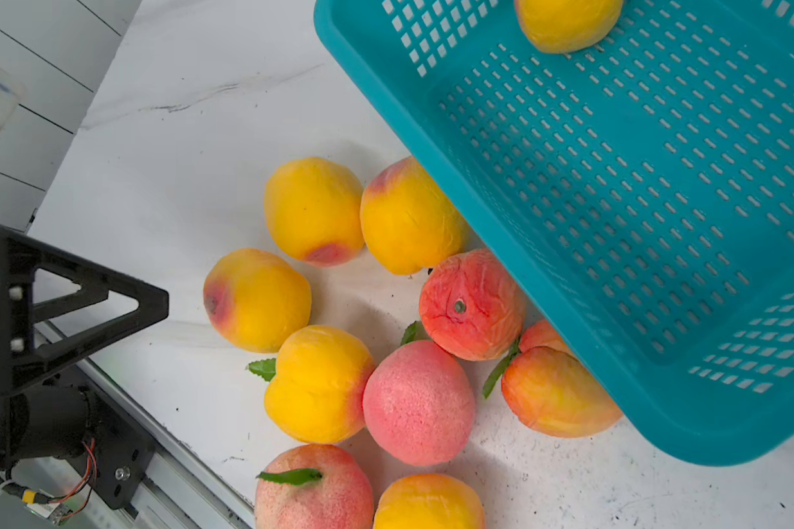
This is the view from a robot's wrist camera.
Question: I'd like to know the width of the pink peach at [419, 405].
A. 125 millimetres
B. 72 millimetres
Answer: B. 72 millimetres

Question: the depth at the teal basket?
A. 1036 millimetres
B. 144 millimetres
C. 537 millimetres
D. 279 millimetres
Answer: D. 279 millimetres

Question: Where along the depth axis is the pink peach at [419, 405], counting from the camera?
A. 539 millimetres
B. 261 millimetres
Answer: B. 261 millimetres

